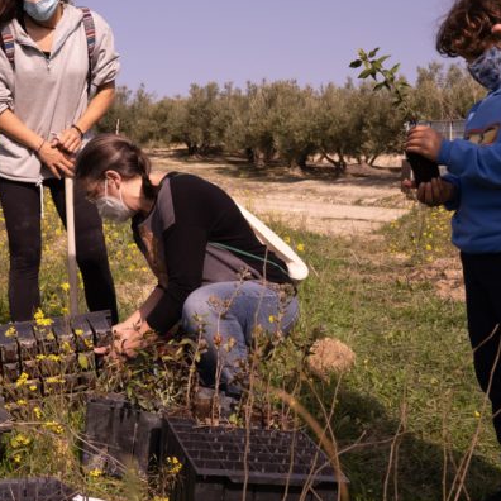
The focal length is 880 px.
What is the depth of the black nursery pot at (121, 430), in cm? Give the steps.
Edges: (119, 395), (119, 476)
Actual size ≈ 25.9 cm
Size in pixels = 476 − 395 = 81 px
Distance = focal length × actual size ÷ size in pixels = 880 × 25.9 ÷ 81 = 281.4 cm
